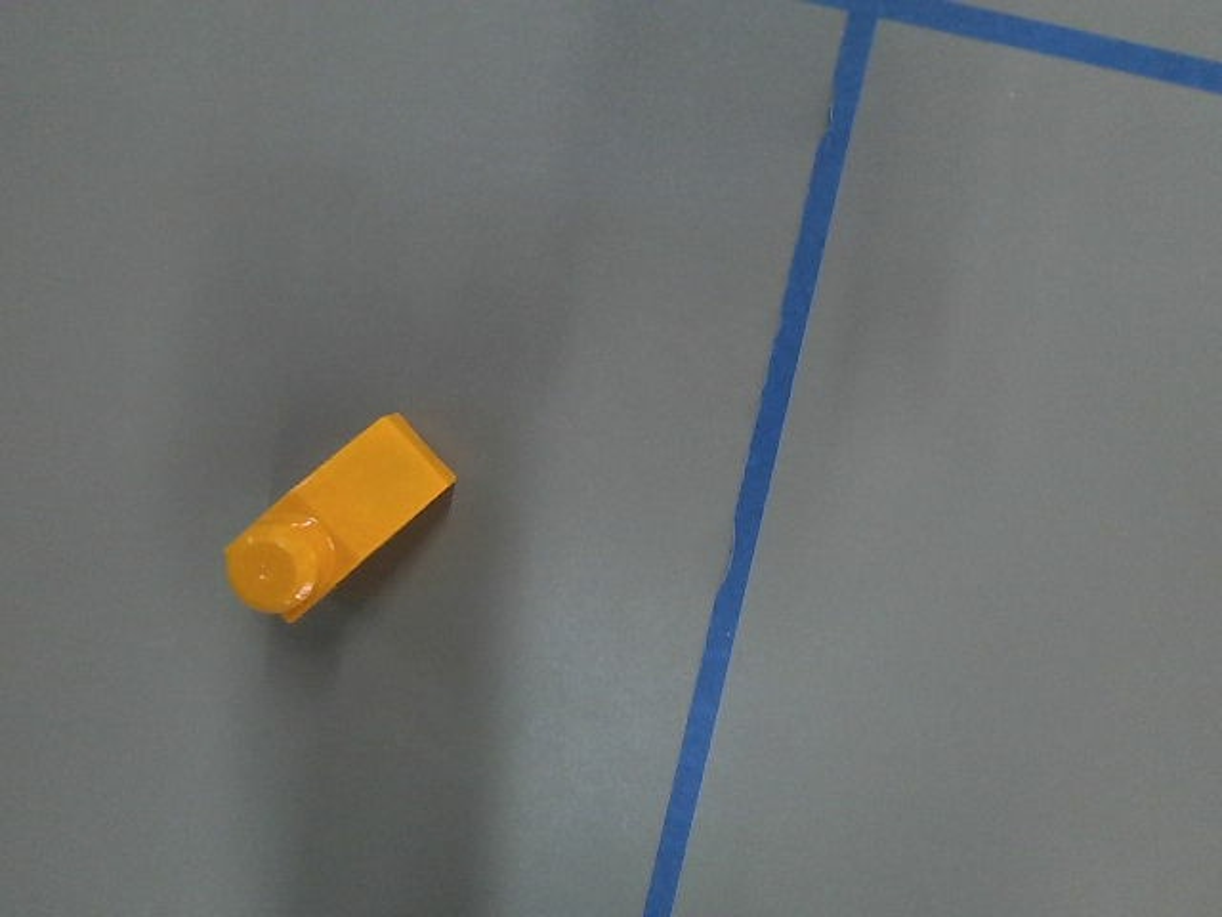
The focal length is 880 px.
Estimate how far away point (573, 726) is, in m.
0.316
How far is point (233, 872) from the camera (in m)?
0.319
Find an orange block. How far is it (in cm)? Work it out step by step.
Position in the image: (375, 486)
Opposite edges: (243, 598), (424, 442)
Size in the image = √((424 − 243)² + (598 − 442)²) = 239 px
Actual size ≈ 7.3 cm
Distance = focal length × actual size ÷ size in the image = 880 × 7.3 ÷ 239 = 26.9 cm
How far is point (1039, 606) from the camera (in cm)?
31.3
